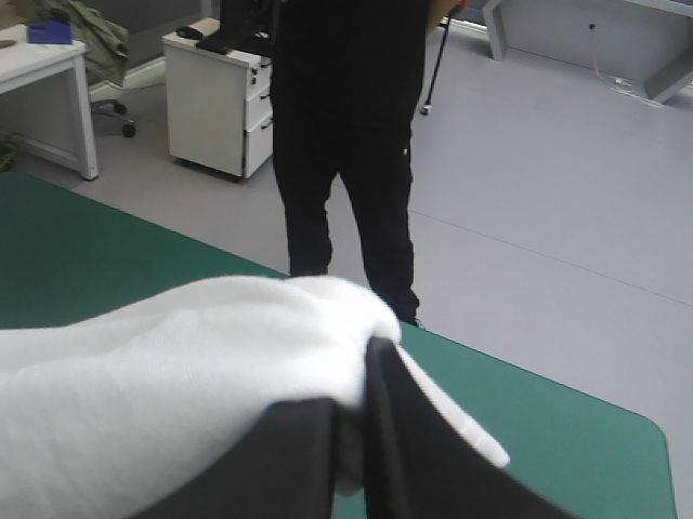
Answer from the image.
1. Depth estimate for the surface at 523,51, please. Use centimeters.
494.2 centimeters.
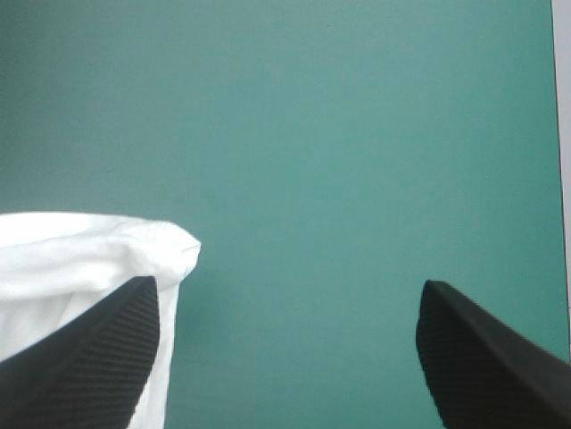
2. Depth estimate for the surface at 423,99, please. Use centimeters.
34.4 centimeters.
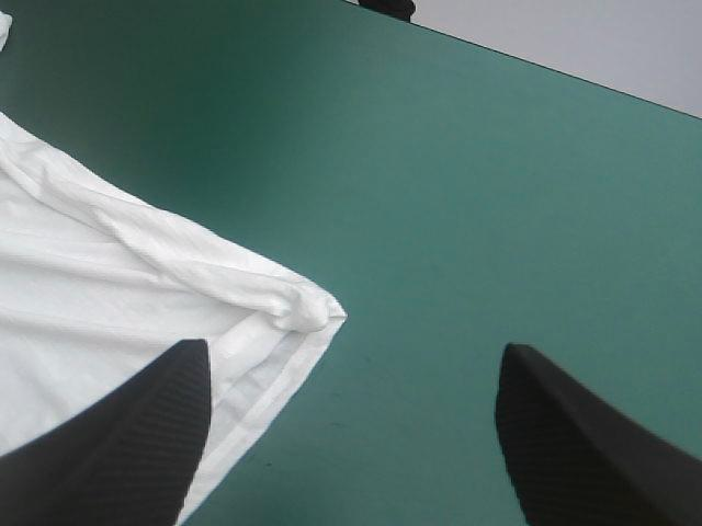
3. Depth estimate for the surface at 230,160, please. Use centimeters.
50.4 centimeters.
